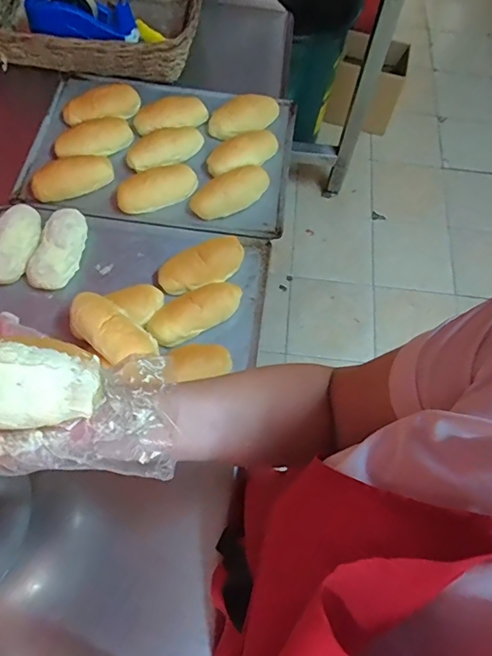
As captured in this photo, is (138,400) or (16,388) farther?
(138,400)

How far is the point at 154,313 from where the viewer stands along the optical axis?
0.676 meters

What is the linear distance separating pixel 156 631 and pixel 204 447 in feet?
1.058

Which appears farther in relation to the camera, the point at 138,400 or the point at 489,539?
the point at 138,400

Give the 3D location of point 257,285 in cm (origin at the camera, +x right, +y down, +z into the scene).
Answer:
(1.8, -6.7, 73.6)

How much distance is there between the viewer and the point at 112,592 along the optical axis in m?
0.569

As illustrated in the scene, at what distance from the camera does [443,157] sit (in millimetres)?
1880

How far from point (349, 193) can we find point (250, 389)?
61.94 inches

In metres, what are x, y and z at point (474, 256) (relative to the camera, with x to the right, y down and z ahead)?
(0.828, -0.258, 1.701)

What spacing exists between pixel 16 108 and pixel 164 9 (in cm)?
40.2

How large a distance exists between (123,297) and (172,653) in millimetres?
450

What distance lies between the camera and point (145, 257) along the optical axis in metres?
0.758

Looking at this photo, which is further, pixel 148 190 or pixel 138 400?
pixel 148 190

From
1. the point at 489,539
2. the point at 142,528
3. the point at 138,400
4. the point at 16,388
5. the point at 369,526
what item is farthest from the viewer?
the point at 142,528

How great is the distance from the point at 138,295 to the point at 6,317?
30.5cm

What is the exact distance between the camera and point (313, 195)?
1.821 m

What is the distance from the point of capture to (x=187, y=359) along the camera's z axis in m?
0.649

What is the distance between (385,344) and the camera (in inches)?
63.17

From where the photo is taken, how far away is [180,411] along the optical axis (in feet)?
1.276

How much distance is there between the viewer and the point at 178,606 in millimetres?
578

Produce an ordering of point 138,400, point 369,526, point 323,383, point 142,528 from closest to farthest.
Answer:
point 369,526 → point 138,400 → point 323,383 → point 142,528

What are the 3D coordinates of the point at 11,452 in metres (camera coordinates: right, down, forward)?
(-0.169, 0.089, 0.338)

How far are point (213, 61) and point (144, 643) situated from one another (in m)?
1.377
